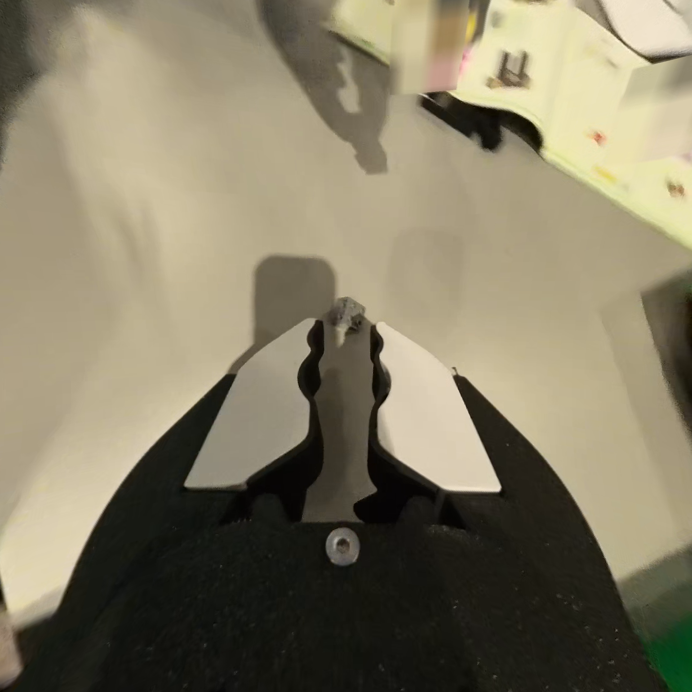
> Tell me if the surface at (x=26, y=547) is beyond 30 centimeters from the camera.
No
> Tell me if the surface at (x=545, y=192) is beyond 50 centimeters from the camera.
No
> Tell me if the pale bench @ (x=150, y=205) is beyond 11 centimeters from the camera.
Yes
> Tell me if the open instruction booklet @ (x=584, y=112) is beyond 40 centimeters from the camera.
No
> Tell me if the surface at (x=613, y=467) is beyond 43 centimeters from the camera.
No
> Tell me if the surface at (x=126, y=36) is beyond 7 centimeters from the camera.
Yes
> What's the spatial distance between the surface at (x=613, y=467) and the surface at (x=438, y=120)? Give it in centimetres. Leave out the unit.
29.0
